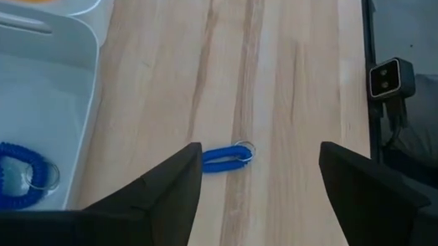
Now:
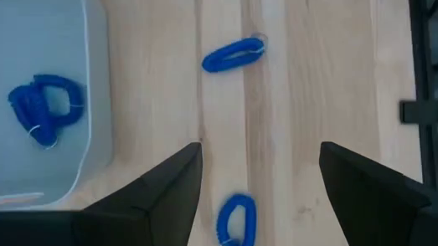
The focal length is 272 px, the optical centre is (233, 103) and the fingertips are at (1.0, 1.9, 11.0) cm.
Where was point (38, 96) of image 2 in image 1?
out of view
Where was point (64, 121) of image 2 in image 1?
[17, 204]
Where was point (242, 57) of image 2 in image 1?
[229, 162]
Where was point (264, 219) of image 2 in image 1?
out of view
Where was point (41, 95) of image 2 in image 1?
out of view
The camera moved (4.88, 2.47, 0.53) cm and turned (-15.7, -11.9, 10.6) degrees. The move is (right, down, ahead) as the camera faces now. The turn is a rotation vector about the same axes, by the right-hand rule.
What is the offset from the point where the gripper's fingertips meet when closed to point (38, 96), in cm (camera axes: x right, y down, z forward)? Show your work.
Same point in image 1: out of view, so can't triangulate
Depth by eye ≈ 25.1 cm
Right of the camera ≈ -18.3 cm
Down from the camera ≈ -0.7 cm
Offset = (right, down, depth) − fingertips = (-18.3, -0.7, 25.1) − (1.0, 1.9, 11.0) = (-19.3, -2.6, 14.1) cm
Would closing now pinch that exact spot? no
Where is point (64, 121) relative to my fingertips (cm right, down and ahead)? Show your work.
Same point in image 1: (17, 204)
Lens distortion: small
With the camera's turn undone = (17, 204) rotated by (15.7, 11.9, -10.6) degrees = (119, 145)
Shift in x = 119 − 64 = 55 px
Pixels from centre = 119 − 233 = -114 px
Depth = (focal length × move right − pixels from centre × move ahead) ÷ shift = (272 × 4.88 − (-114) × 0.53) ÷ 55 = (1327.36 − (-60.42)) ÷ 55 = 1387.78 ÷ 55 = 25.2 cm
Right of the camera = (x − centre x) × depth ÷ focal length = (64 − 233) × 25.2 ÷ 272 = -15.7 cm
Down from the camera = (y − centre y) × depth ÷ focal length = (121 − 103) × 25.2 ÷ 272 = 1.7 cm
Offset = (right, down, depth) − fingertips = (-15.7, 1.7, 25.2) − (1.0, 1.9, 11.0) = (-16.7, -0.2, 14.2) cm
Would closing now pinch that exact spot? no
